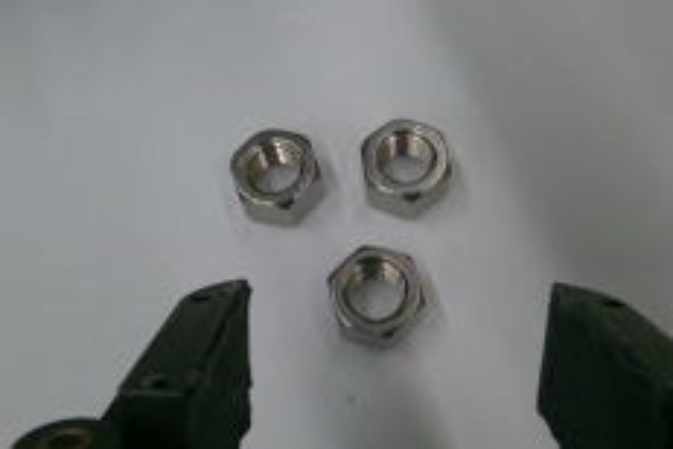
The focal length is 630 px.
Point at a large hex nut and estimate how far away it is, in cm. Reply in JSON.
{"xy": [374, 263], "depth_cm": 15.6}
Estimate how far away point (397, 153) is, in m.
0.168
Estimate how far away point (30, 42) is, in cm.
18.9
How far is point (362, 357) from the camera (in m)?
0.152
